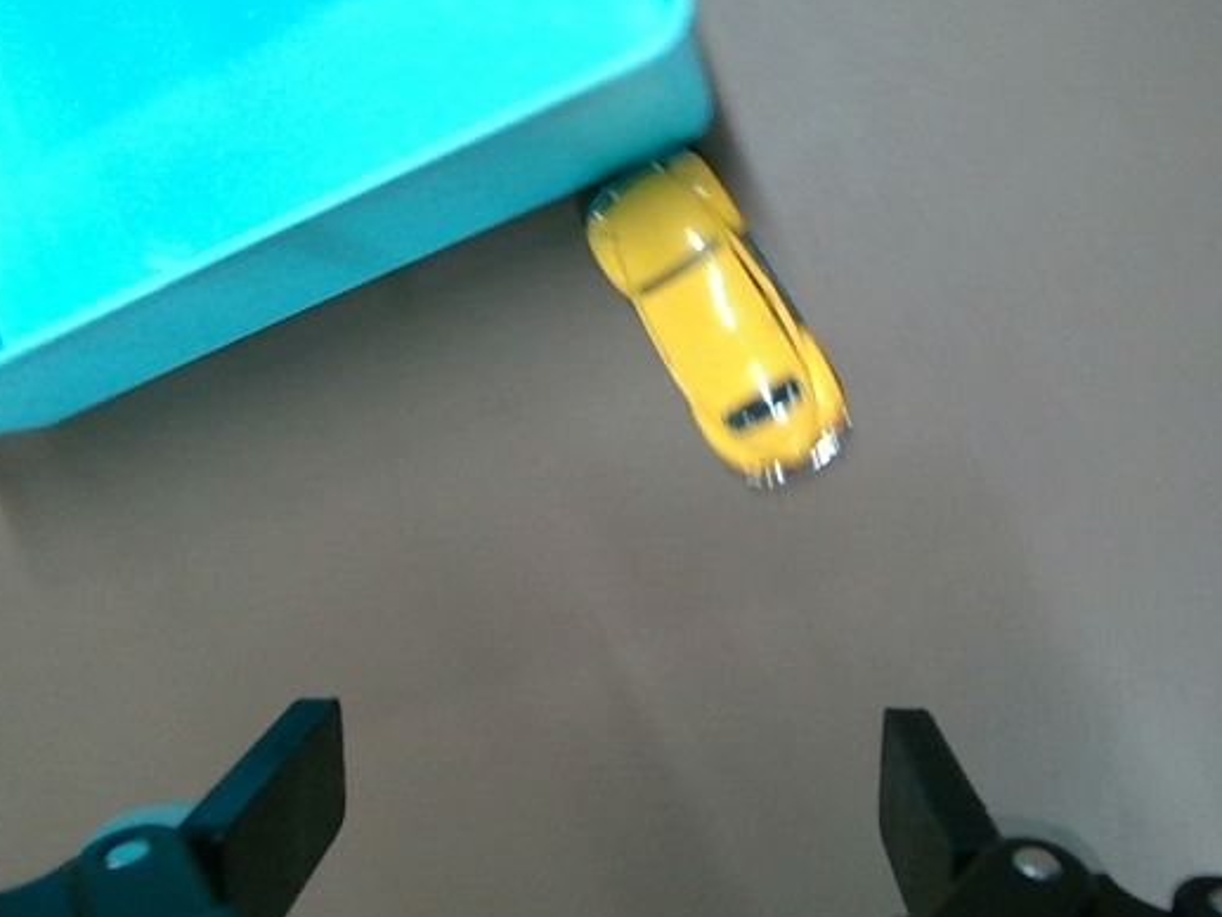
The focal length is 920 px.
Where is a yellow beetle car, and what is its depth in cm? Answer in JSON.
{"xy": [667, 235], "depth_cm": 29.6}
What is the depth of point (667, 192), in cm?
29.8
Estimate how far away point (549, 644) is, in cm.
33.3
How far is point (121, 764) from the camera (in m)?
0.371
